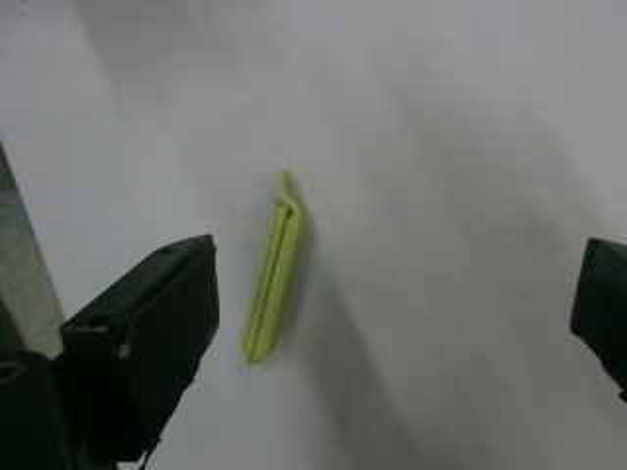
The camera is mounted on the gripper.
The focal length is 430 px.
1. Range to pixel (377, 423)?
14.6cm
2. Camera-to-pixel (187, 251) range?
8.7cm
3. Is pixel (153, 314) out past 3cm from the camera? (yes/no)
yes
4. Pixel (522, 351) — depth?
14.6cm
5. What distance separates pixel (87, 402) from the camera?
6.6cm
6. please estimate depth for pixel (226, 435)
14.9cm
